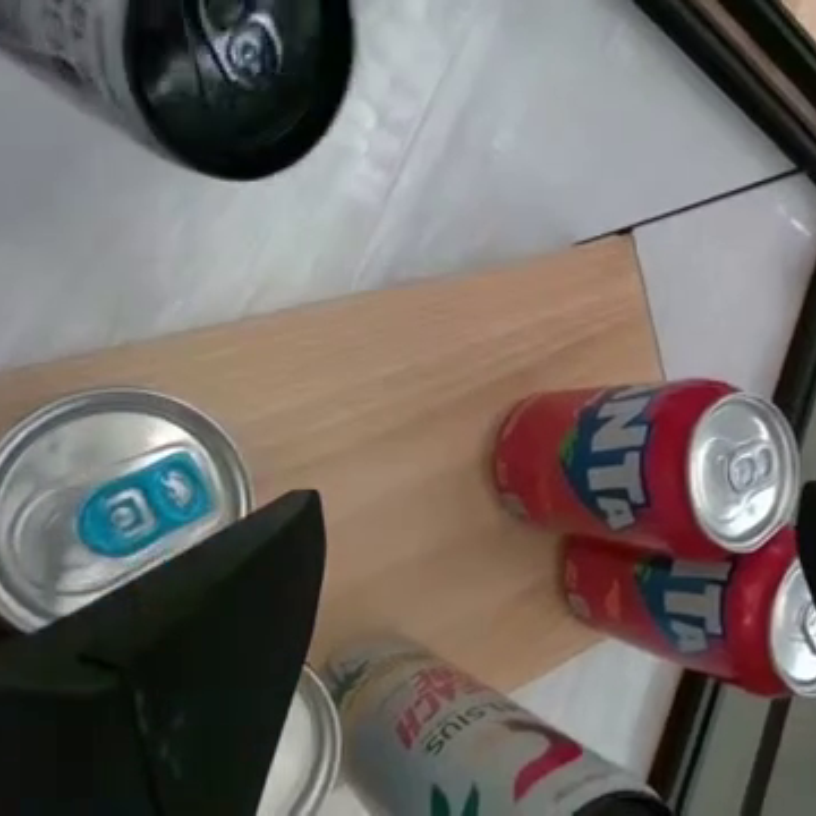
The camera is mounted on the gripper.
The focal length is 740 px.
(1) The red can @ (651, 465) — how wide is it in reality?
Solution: 5.8 cm.
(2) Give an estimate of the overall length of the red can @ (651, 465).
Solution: 12.9 cm.
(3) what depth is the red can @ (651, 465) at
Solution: 24.7 cm.
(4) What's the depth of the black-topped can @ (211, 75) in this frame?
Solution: 15.3 cm.
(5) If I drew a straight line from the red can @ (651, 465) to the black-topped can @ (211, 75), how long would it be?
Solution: 17.1 cm.
